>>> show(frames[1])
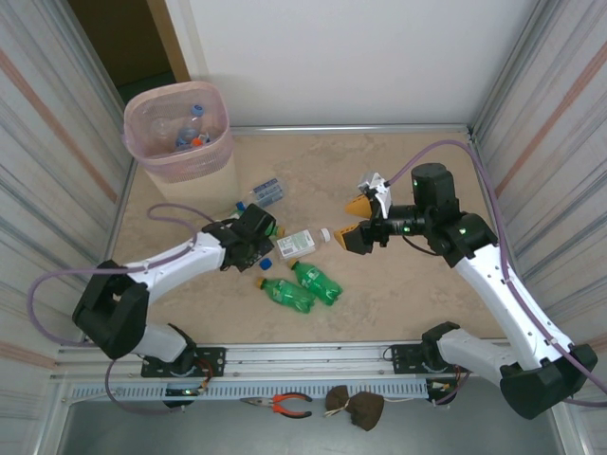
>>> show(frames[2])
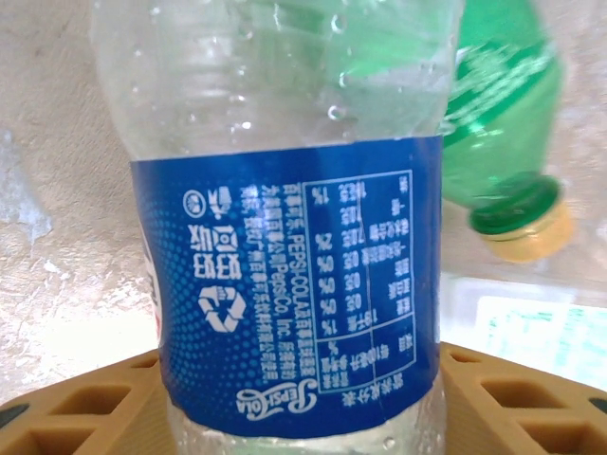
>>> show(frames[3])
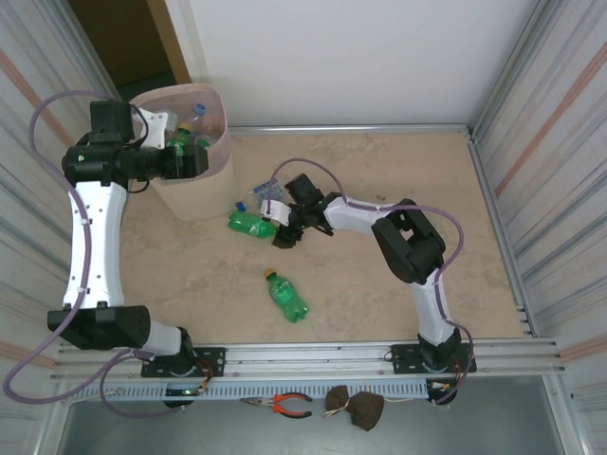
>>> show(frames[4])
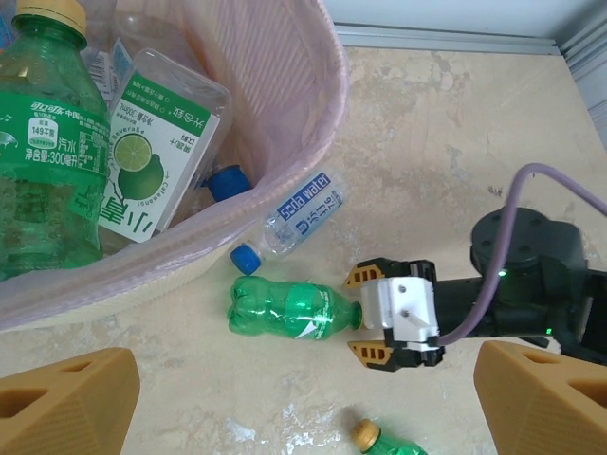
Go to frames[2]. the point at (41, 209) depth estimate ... 122 millimeters
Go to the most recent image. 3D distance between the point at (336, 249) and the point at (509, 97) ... 471 millimeters
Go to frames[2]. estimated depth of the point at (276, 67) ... 60 millimeters
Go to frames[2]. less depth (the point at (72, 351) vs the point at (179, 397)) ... the point at (179, 397)
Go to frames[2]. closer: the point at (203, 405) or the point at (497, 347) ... the point at (203, 405)
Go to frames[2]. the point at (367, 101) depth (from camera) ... 63 millimeters
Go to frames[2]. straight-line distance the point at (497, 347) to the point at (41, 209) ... 163 millimeters
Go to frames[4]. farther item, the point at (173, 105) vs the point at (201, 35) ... the point at (201, 35)
